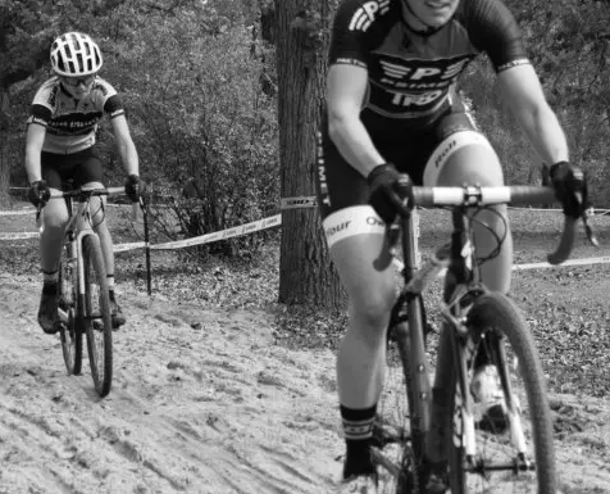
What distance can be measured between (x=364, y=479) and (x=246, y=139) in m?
11.3

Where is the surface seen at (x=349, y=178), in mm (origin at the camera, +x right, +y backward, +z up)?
(161, -4115, 247)

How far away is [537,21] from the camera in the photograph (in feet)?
87.9

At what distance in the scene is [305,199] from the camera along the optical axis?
407 inches

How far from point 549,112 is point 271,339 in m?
5.77

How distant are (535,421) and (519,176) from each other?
5746 cm

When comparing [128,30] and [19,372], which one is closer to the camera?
[19,372]

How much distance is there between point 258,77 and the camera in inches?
628

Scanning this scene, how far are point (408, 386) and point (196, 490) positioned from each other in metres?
1.73

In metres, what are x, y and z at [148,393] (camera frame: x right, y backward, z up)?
(-1.02, -7.39, -0.95)

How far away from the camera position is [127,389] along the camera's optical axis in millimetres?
7509

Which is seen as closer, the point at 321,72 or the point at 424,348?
the point at 424,348

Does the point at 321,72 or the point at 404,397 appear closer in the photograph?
the point at 404,397

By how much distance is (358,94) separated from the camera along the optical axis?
13.0 ft

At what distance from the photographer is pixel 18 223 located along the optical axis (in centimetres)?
2875

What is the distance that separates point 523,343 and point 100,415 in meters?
4.05

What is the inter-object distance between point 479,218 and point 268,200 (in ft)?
38.3

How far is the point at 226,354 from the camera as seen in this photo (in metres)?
8.69

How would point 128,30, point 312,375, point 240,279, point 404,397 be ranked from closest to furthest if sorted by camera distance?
point 404,397
point 312,375
point 240,279
point 128,30

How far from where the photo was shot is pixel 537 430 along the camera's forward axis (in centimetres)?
322

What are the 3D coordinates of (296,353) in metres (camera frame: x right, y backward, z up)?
(-0.06, -8.86, -0.83)

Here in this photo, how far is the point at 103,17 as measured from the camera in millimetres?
21501

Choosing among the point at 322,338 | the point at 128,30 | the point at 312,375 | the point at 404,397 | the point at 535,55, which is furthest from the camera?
the point at 535,55
